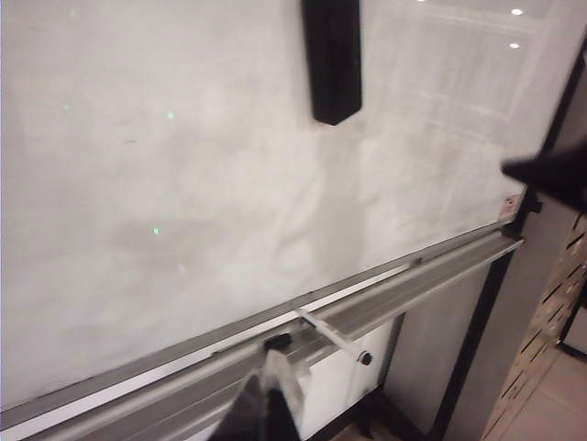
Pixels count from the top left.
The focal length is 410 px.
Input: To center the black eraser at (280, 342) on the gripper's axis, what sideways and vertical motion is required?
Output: 0.6 inches left; 7.4 inches down.
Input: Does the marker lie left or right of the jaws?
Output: Right.
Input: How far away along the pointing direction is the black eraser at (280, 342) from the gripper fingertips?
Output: 9.1 inches.
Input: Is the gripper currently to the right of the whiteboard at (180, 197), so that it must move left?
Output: Yes.
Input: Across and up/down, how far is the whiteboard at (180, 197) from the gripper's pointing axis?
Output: 3.6 inches left; 1.3 inches up.
